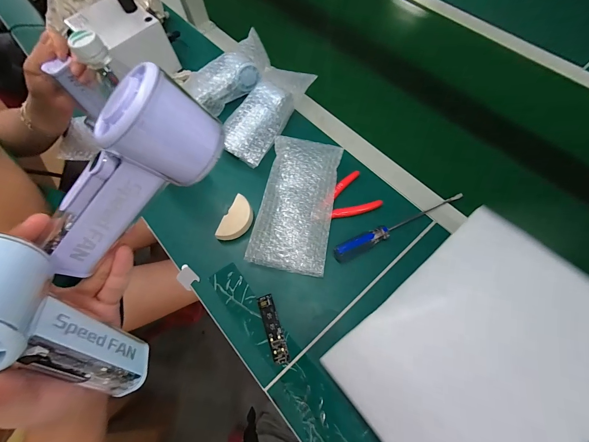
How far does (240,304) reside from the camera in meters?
0.39

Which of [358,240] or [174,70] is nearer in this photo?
[358,240]

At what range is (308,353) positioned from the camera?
14.36 inches

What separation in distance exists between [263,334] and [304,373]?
7.3cm

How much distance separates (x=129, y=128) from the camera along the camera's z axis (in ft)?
0.47

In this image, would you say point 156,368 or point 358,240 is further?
point 156,368

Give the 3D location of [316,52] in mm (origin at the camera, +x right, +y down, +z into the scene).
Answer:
(86, -655, 1052)

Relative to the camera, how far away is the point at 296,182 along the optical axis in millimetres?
414

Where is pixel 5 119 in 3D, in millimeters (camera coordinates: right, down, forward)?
(-572, -201, 534)

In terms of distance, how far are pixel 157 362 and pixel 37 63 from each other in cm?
87.4

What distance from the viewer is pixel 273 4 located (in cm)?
96.0

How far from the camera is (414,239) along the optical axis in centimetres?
41.8

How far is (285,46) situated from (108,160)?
109.6 cm

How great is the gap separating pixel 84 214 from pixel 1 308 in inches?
2.48

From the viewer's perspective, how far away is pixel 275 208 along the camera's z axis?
15.93 inches

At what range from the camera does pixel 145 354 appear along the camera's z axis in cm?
22.9

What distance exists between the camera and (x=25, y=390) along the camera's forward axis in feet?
0.53

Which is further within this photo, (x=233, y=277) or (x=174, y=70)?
(x=174, y=70)

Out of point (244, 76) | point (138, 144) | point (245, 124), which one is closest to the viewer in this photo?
point (138, 144)

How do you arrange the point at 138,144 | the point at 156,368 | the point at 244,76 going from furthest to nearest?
the point at 156,368, the point at 244,76, the point at 138,144

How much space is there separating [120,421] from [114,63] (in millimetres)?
815

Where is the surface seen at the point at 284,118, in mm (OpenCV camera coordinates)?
(-18, -188, 496)

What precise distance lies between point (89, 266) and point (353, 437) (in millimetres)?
340
